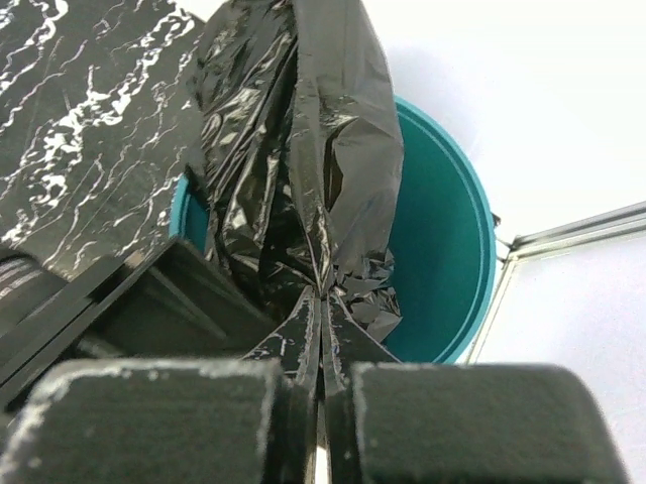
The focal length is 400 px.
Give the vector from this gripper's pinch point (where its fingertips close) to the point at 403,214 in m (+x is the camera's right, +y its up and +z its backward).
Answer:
(0.083, 0.054, -0.273)

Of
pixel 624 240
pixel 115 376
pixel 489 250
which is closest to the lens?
pixel 115 376

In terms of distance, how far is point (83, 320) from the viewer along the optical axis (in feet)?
0.48

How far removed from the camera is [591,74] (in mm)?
372

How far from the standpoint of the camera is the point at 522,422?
3.1cm

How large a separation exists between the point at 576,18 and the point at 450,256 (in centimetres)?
23.2

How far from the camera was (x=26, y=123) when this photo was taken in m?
0.51

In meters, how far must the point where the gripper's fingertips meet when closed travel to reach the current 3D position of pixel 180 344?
0.07

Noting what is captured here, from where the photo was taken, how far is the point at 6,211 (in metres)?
0.48

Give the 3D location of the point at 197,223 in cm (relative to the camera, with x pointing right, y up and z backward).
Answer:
(-9.4, 1.7, -28.6)

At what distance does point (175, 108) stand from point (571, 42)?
1.583 feet

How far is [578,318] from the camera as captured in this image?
495 mm

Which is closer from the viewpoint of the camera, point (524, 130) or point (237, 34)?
point (237, 34)

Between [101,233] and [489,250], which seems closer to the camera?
[489,250]

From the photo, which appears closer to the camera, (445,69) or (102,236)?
(445,69)

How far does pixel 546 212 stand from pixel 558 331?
176 mm

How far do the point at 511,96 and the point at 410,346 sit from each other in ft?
1.00

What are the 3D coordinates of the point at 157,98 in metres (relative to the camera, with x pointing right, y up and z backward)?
(-0.239, 0.209, -0.554)

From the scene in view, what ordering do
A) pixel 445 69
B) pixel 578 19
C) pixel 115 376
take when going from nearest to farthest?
pixel 115 376, pixel 578 19, pixel 445 69

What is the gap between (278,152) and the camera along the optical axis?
0.21 m

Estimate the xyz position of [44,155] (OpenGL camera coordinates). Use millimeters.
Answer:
(-364, 117, -505)

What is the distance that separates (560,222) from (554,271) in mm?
74

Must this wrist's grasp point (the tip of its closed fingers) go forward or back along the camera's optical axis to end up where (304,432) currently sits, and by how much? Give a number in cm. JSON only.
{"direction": "back", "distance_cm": 9.5}

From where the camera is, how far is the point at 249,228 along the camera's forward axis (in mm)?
212

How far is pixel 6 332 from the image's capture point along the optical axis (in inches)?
6.18

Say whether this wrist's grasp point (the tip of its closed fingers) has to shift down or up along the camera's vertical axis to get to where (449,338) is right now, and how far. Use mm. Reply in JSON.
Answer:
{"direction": "down", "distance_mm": 52}

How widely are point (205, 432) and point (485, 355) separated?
2.094ft
